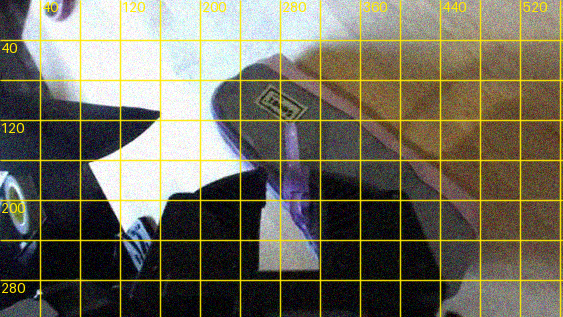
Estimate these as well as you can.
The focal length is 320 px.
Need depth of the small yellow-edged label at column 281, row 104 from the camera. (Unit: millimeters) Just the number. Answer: 247
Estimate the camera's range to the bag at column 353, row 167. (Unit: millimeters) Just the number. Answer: 223
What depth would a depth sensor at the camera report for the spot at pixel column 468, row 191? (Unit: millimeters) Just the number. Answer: 235
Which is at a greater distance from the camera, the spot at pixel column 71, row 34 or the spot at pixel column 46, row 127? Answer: spot at pixel column 71, row 34
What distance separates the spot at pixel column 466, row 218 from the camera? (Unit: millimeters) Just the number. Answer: 225
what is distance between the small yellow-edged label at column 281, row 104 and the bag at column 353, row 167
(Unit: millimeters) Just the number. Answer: 73
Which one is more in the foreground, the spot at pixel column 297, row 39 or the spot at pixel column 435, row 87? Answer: spot at pixel column 435, row 87
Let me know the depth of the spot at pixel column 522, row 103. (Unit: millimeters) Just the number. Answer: 212
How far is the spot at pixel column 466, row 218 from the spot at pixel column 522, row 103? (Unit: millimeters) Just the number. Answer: 85
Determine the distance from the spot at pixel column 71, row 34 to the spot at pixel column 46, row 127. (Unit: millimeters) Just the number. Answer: 396
